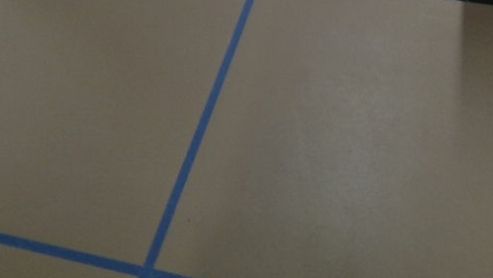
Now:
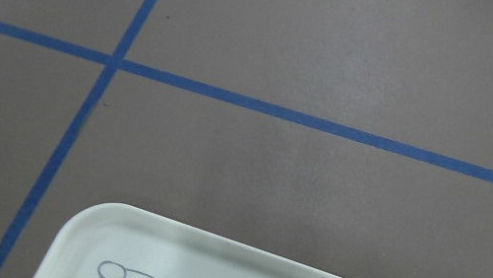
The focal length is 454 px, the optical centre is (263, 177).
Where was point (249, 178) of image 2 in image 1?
out of view
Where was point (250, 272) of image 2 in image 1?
out of view
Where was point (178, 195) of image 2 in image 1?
out of view
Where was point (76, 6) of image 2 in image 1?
[102, 214]
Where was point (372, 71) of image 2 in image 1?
[373, 255]
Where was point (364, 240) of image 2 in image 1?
out of view
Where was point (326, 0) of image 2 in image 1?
[324, 181]
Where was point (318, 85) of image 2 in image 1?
[327, 276]
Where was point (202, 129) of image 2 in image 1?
out of view
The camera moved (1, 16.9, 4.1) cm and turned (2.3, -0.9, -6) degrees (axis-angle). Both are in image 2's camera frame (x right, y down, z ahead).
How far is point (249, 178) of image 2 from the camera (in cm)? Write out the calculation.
Same point in image 1: out of view, so can't triangulate
Estimated depth ≈ 29.5 cm
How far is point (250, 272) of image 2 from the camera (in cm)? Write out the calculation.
Same point in image 1: out of view, so can't triangulate
Estimated depth ≈ 26.4 cm
